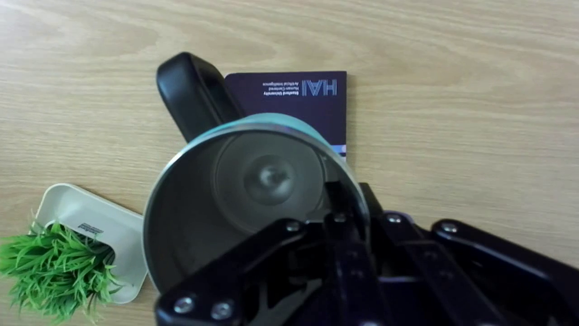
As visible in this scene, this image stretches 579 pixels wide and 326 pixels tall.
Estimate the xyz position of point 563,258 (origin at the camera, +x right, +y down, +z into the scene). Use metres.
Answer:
(0.344, 0.118, 0.417)

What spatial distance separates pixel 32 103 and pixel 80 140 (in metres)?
0.062

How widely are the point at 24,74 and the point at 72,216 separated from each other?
0.526 feet

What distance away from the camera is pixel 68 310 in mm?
315

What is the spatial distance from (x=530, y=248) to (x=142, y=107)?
49.5cm

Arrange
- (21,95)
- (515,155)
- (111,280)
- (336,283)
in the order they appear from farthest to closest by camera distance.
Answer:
(515,155) > (21,95) > (111,280) > (336,283)

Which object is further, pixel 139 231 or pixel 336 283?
pixel 139 231

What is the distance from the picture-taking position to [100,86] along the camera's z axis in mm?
363

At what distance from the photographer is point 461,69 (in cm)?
37.6

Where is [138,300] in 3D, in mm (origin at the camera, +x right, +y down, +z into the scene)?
(-185, 167, 407)

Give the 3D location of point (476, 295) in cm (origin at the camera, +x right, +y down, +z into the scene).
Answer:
(4.4, 3.1, 7.8)

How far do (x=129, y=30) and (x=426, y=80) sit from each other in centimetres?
32.9

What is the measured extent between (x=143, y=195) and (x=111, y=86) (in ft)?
0.413

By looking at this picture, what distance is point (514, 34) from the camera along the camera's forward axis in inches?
14.68

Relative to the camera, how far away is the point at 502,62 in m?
0.377

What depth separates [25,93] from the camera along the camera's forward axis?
362 mm

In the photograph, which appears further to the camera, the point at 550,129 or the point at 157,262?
the point at 550,129

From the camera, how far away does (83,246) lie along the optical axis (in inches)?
12.36

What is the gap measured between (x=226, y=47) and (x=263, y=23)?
4.7 cm

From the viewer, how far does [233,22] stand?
0.356m

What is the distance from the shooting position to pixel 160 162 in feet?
1.248

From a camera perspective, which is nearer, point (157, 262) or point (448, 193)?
point (157, 262)

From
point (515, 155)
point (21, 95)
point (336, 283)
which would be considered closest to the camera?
point (336, 283)
